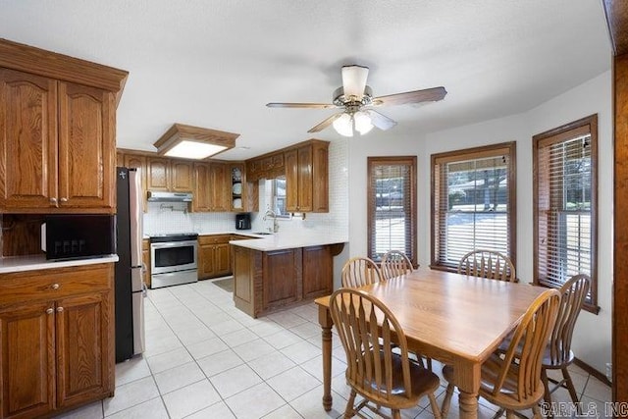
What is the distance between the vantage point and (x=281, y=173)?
4.95 metres

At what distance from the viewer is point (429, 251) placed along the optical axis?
4.00 meters

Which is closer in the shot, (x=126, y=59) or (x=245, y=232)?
(x=126, y=59)

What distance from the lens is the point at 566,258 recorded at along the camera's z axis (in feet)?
8.77

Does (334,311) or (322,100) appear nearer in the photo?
(334,311)

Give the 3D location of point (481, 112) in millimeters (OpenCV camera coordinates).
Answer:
(1755, -1019, 3104)

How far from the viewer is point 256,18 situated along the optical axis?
1.51 meters

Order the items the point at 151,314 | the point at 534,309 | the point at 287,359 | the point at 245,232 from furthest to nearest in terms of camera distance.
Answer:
the point at 245,232 → the point at 151,314 → the point at 287,359 → the point at 534,309

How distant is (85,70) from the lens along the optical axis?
6.39 feet

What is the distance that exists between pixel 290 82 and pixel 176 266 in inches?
154

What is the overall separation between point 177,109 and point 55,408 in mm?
2454

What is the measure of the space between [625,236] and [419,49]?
4.64 ft

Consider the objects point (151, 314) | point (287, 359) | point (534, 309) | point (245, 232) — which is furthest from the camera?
point (245, 232)

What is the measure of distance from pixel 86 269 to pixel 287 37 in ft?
6.33

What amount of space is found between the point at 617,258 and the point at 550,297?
47 centimetres

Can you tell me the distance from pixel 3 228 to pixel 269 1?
2417 millimetres

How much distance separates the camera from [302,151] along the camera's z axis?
4.41m

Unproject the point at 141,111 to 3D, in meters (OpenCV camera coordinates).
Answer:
(-1.70, -0.97, 2.92)

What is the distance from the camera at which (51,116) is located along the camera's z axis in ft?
6.16

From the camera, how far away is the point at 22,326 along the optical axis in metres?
1.73

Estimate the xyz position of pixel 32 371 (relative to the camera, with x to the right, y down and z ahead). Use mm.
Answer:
(-1676, 965, 1764)

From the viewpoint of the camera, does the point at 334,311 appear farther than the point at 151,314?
No

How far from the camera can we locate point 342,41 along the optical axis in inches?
67.6
